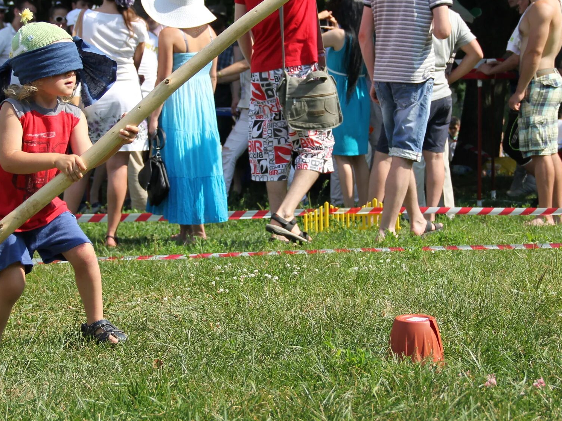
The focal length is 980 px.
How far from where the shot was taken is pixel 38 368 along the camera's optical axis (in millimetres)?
3568

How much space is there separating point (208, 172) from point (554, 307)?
3423 millimetres

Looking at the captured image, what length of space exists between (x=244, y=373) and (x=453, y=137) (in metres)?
11.8

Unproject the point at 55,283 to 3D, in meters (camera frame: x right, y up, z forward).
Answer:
(-1.22, -0.40, 5.27)

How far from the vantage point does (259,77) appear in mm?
6668

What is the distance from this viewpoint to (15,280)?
12.8ft

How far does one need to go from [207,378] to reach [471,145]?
11372 mm

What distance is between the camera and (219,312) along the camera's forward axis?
14.2 ft

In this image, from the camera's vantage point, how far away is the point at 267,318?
4.10m

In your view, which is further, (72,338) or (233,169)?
(233,169)

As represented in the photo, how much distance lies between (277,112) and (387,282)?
2206 millimetres

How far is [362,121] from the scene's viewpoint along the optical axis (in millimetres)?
8434

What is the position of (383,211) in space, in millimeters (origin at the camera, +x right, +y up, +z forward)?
(689, -2, 6634)

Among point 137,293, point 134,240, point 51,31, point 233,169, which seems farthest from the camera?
point 233,169

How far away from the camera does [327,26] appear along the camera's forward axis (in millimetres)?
8533

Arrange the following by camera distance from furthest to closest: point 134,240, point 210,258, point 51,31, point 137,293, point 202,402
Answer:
point 134,240 > point 210,258 > point 137,293 > point 51,31 > point 202,402

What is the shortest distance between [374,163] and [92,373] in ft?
14.0

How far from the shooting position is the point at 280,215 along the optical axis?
6409mm

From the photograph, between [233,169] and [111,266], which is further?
[233,169]

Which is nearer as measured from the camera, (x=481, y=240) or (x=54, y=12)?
(x=481, y=240)

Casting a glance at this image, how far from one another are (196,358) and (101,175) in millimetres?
6627

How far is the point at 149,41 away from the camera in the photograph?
25.5 feet

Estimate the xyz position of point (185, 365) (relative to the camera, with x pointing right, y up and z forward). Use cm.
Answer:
(-34, -55, 346)
